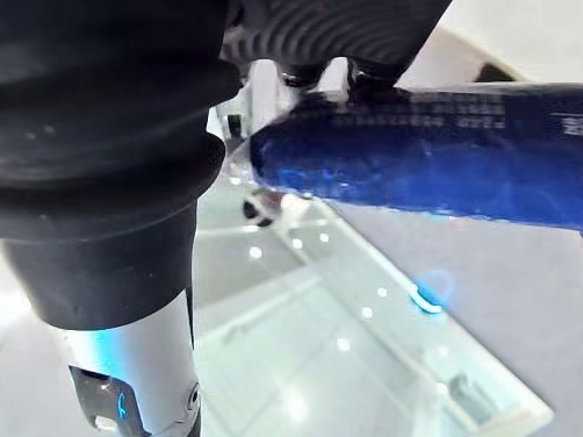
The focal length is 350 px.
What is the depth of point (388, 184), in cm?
7.9
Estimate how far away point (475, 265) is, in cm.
58.3
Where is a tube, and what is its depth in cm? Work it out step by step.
Position in the image: (458, 160)
Endpoints: (451, 87), (451, 215)
Size in the image = 215 − 87 = 128 px
Real size ≈ 2.9 cm
Distance from the camera = focal length × real size ÷ size in the image = 350 × 2.9 ÷ 128 = 7.9 cm
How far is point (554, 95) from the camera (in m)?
0.076
